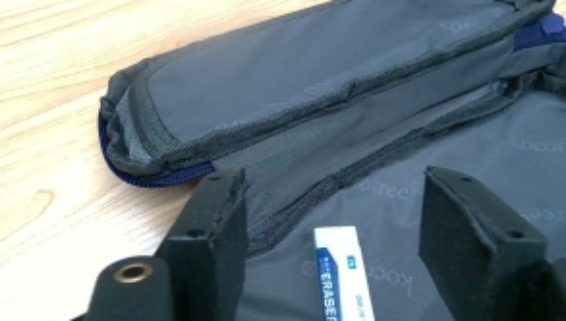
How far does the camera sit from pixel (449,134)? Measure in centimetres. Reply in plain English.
Measured from the camera, pixel (449,134) is 20.2 centimetres away.
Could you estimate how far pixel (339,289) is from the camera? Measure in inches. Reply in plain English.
The estimated depth of pixel (339,289) from the camera is 6.0 inches.
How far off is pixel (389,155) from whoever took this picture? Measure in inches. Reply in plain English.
Relative to the camera, pixel (389,155) sits at a depth of 7.7 inches.
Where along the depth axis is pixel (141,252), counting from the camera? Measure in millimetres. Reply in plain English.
Along the camera's viewing axis, pixel (141,252) is 179 millimetres out.
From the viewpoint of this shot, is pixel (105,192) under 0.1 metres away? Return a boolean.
false
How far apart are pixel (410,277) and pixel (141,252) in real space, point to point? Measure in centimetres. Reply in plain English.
Pixel (141,252) lies at a distance from pixel (410,277) of about 11.3 centimetres.
